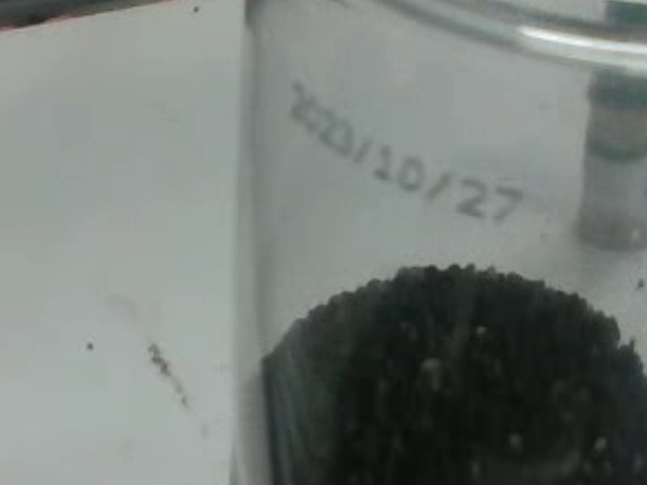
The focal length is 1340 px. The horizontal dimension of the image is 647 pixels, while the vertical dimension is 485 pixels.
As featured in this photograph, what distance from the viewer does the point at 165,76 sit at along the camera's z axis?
67.4 centimetres

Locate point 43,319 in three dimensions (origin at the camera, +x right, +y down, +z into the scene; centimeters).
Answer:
(-11.6, 3.2, 55.1)

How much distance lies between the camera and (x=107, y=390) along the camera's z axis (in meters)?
0.516

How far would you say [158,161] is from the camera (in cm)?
62.3

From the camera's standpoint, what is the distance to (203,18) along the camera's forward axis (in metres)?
0.711

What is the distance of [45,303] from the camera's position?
1.830ft

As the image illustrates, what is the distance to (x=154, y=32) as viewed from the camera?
707mm

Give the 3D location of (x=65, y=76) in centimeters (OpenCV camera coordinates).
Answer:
(-13.2, -8.5, 68.5)

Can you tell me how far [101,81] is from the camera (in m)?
0.680

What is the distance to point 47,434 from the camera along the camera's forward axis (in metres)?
0.502

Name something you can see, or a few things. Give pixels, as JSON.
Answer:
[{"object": "jar", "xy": [536, 301]}]
